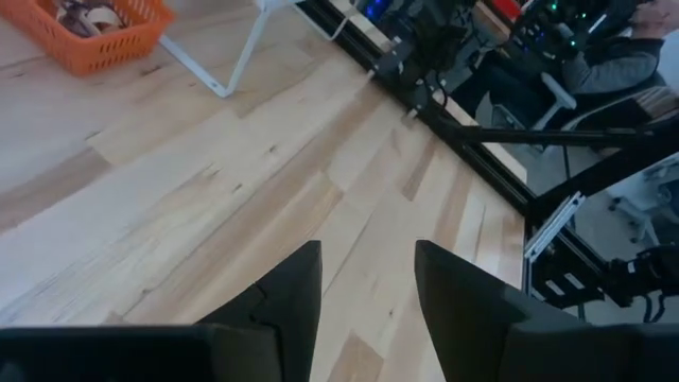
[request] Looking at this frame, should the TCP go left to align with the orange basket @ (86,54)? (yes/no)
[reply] Yes
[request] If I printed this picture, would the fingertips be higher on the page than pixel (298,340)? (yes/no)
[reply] Yes
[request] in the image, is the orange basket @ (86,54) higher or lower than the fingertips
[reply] Higher
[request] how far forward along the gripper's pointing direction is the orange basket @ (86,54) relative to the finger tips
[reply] Approx. 0.228 m
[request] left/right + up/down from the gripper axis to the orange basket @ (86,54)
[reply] Left: 0.238 m and up: 0.069 m
